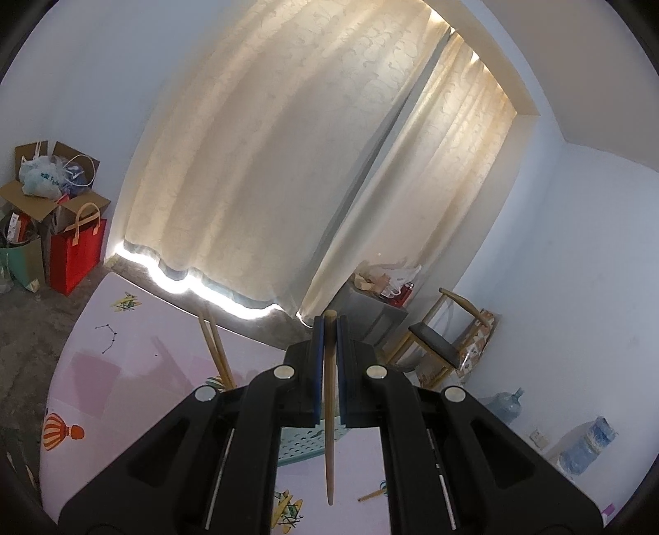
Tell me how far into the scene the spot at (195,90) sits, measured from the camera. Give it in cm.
87.1 centimeters
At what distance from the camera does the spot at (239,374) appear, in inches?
15.5 inches
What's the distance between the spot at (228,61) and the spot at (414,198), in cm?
137.1 centimeters
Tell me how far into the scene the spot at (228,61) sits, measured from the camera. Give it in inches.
33.8 inches
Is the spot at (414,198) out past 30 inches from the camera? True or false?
true
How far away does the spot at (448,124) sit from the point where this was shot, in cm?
134.0 centimeters
